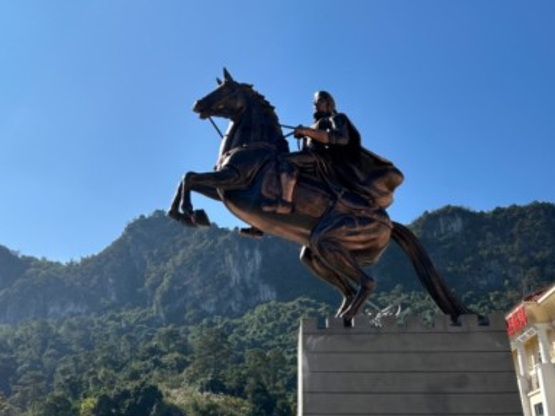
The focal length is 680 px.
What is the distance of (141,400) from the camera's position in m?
77.2

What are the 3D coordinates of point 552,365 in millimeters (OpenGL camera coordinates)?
(12215, -7048, -30574)

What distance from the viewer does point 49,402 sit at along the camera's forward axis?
76.8 meters

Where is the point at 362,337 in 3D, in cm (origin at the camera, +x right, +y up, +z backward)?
(98, -148, -778)

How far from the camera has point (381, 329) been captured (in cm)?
781

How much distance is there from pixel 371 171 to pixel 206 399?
62.3 meters

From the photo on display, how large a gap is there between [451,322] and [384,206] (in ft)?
5.54

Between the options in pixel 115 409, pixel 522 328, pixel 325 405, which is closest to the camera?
pixel 325 405

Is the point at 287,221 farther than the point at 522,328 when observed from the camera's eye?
No

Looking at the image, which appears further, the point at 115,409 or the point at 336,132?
the point at 115,409

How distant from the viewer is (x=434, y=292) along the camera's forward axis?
27.9 ft

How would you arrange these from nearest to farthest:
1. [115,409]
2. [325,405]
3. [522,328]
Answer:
[325,405] < [522,328] < [115,409]

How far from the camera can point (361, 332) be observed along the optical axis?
25.6 ft

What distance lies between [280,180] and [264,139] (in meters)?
0.68

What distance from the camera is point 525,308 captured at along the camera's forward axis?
3216cm

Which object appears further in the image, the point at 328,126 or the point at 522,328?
the point at 522,328

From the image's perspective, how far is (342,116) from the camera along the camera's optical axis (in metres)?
8.61

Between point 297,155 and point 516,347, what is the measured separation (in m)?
29.7

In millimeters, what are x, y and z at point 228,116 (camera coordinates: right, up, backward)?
(-647, 1182, -8857)

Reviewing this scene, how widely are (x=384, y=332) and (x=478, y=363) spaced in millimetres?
1074

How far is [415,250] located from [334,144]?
176 cm

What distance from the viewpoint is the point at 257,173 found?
324 inches

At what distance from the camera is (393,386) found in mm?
7494
